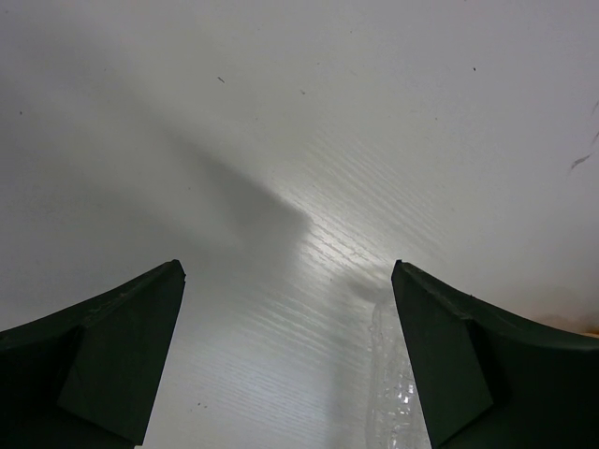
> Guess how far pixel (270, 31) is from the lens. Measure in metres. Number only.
0.187
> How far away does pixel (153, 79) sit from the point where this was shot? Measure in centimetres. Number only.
17.5
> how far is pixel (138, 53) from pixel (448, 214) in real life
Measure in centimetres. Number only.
19.5
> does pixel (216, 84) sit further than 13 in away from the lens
no
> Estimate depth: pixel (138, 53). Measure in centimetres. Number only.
17.1
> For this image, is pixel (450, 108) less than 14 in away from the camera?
yes
